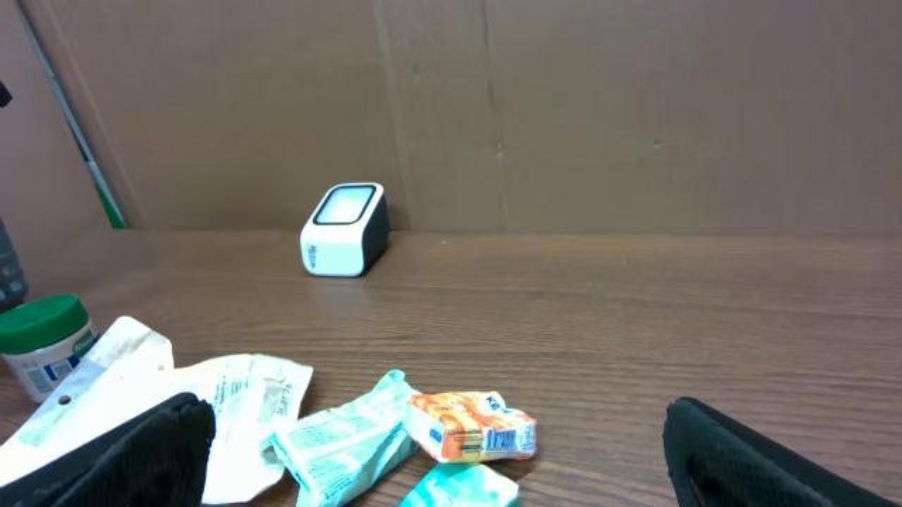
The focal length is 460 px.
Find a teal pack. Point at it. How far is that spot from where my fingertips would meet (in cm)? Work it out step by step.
Where the fingertips would meet: pixel (445, 419), depth ≈ 9.5 cm
Teal pack: pixel (458, 483), depth ≈ 26.1 cm
Ahead = object depth - fingertip depth = 26.1 - 9.5 = 16.6 cm
Right of the fingertips ≈ 0.7 cm
Down from the fingertips ≈ 9.9 cm
Straight-line distance = √(ahead² + right² + down²) = √(16.6² + 0.7² + 9.9²) = 19.3 cm
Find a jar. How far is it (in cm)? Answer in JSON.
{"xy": [48, 337], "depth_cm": 39.8}
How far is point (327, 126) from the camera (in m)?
0.682
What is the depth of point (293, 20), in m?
0.629
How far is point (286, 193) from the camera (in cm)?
76.7
